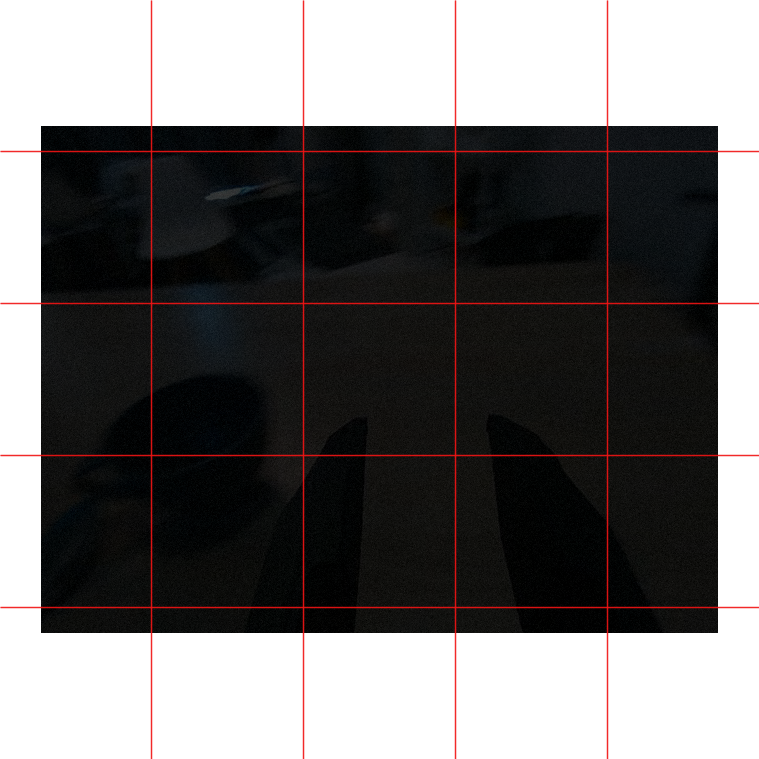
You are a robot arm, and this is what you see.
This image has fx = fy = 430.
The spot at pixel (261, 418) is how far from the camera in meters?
0.241

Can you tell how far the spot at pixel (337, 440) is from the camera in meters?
0.091

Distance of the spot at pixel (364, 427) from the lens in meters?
0.099

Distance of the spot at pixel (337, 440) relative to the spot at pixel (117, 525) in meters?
0.256

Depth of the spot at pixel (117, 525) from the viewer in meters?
0.273

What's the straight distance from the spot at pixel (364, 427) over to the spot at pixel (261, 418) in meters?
0.157

